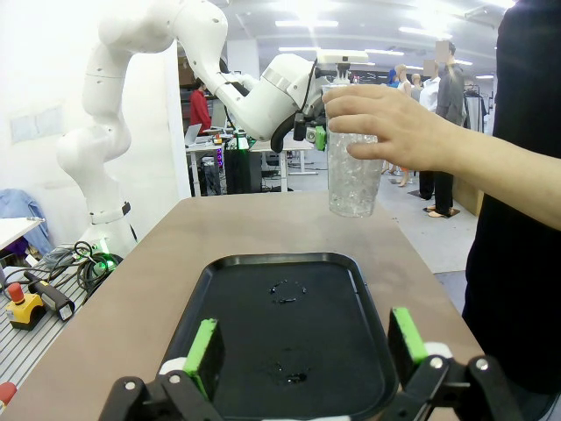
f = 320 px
how far apart the point at (341, 124) and the black tray at pixel (290, 333)
(A) 0.249 meters
(B) 0.138 meters
-> A
Tell me how far into the scene the black tray at pixel (290, 333) sits, measured from the camera.
(A) 0.177 meters
(B) 0.375 meters
(C) 0.258 meters
-> B
Tell me which of the point at (341, 124) and the point at (205, 230) is more distant from the lens.
(A) the point at (341, 124)
(B) the point at (205, 230)
-> B
At what distance from the camera does the point at (138, 260) appear?
(A) 1.310 meters
(B) 0.602 meters
-> B
What's the distance from my viewpoint to the point at (436, 382)?
(A) 0.124 meters
(B) 0.078 meters
-> B
Give me the depth of the point at (246, 181).
(A) 5.316 meters
(B) 3.079 meters
-> B
The point at (117, 100) — depth?
(A) 0.725 meters
(B) 0.191 meters
(C) 0.372 meters
(D) 0.098 meters
-> A
